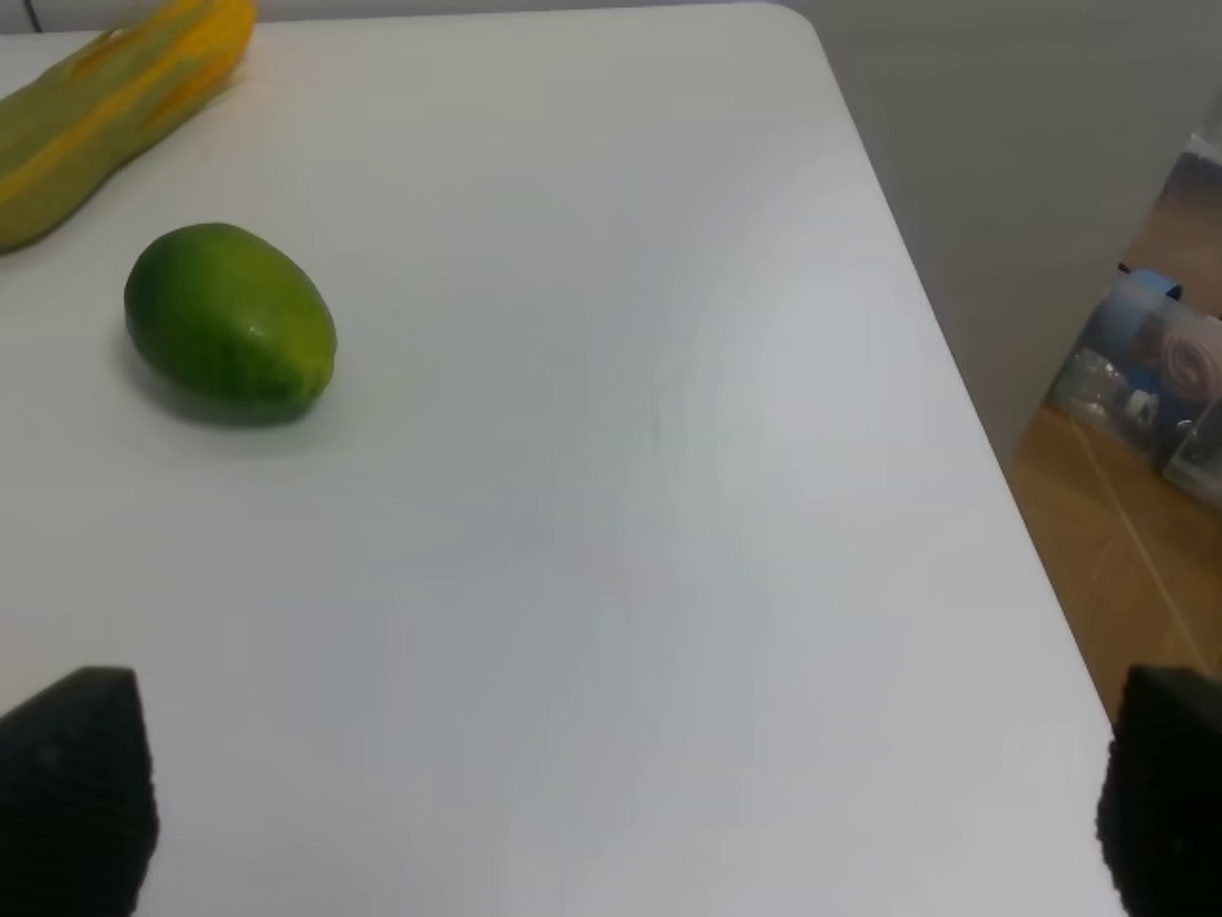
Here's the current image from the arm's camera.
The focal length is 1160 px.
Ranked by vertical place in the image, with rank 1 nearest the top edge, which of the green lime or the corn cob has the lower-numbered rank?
the corn cob
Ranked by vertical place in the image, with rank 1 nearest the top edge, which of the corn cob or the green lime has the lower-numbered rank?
the corn cob
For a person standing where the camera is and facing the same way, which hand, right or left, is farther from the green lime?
right
